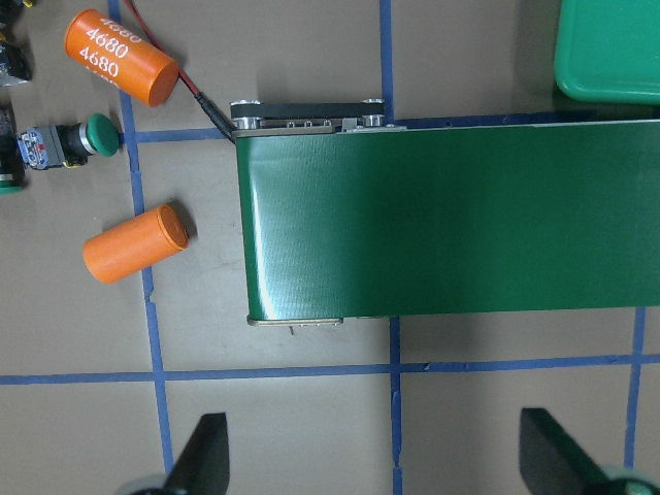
1. Which has less clearance from the photo's bottom edge, the orange cylinder at (116, 54) or the green button at (101, 131)?
The green button
2. Which way should the green button at (101, 131) slide to reach the nearer side edge of the photo, right or left?
Left
